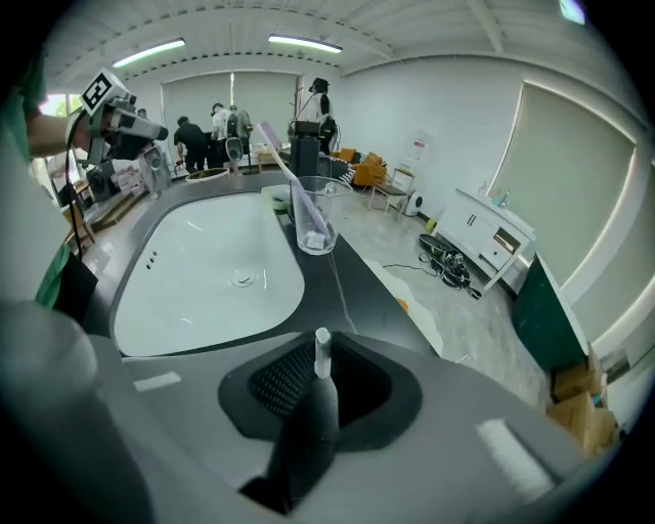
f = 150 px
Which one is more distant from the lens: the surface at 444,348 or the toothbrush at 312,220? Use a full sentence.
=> For the surface at 444,348 versus the toothbrush at 312,220, the deeper object is the surface at 444,348.
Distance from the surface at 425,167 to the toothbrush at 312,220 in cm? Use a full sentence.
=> A string stretched from the toothbrush at 312,220 to the surface at 425,167 would measure 279.2 cm.
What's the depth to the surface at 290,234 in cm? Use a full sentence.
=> The range from the camera to the surface at 290,234 is 29.0 cm.
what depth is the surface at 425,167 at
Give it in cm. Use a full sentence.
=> From the viewpoint of this photo, the surface at 425,167 is 200.7 cm away.
